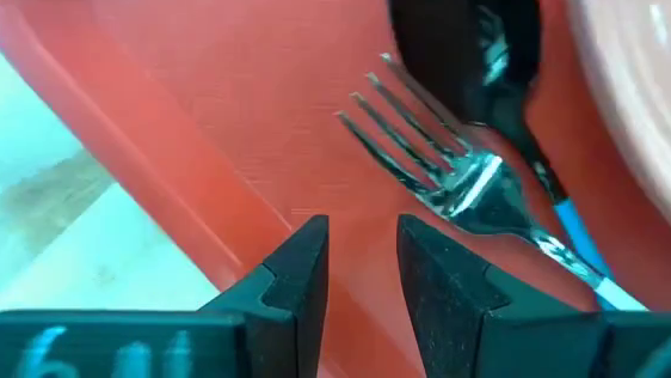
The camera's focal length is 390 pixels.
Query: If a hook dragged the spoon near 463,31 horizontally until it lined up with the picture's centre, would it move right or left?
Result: left
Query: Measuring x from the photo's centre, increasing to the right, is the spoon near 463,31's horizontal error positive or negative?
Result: positive
